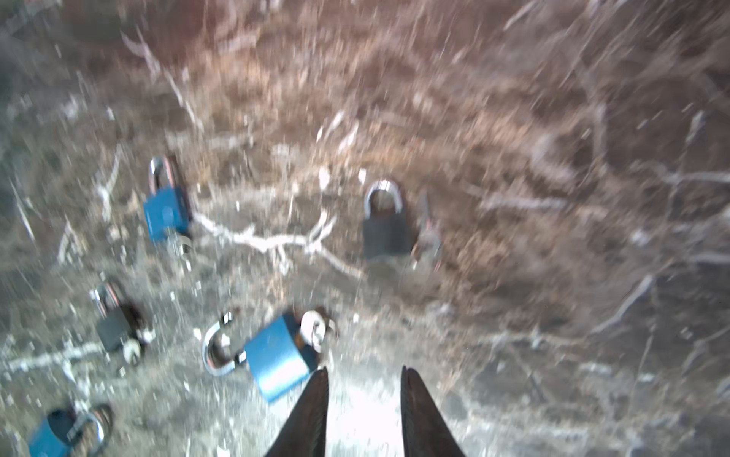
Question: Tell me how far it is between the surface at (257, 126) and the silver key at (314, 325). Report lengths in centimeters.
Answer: Approx. 16.2 cm

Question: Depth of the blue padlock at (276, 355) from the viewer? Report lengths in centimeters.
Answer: Approx. 17.5 cm

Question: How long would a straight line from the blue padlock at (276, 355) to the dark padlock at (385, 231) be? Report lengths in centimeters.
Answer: Approx. 10.9 cm

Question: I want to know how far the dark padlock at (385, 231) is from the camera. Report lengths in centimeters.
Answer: Approx. 16.9 cm

